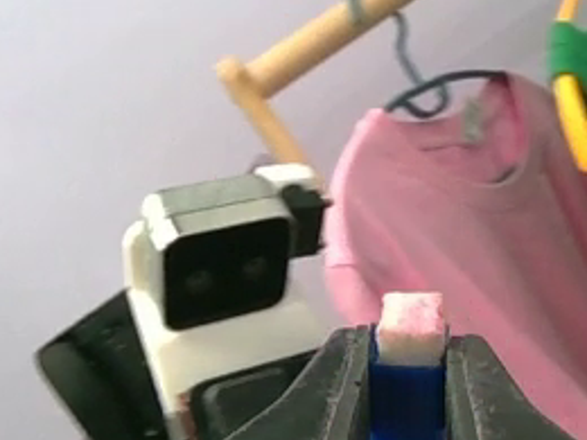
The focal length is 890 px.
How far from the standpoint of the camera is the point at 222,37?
2.536 feet

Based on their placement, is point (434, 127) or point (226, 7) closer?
point (434, 127)

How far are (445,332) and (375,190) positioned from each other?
419 mm

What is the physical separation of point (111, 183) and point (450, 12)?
329mm

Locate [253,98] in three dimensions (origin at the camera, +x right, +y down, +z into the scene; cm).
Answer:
(-2.6, -8.5, 63.4)

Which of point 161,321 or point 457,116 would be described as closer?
point 161,321

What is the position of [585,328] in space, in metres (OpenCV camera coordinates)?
(0.233, 0.086, 0.681)

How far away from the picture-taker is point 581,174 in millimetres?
744

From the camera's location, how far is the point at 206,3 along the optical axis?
77.1 cm

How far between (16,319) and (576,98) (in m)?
0.513

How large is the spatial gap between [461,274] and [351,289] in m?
0.094

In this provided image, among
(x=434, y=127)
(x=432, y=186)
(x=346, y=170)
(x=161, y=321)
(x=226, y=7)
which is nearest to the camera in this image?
(x=161, y=321)

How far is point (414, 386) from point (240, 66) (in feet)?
1.720

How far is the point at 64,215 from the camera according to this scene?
2.577 ft

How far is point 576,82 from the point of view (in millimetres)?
529

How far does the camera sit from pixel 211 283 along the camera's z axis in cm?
27.5

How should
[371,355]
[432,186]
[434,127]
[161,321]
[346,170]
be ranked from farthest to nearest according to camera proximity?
1. [434,127]
2. [432,186]
3. [346,170]
4. [161,321]
5. [371,355]

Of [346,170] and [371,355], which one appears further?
[346,170]

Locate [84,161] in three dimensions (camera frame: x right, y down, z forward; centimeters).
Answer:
(-17.3, -4.9, 78.2)

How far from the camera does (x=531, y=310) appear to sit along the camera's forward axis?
614mm

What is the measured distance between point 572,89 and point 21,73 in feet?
1.538

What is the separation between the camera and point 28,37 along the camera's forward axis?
774mm

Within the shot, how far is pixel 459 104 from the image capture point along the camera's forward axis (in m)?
0.687
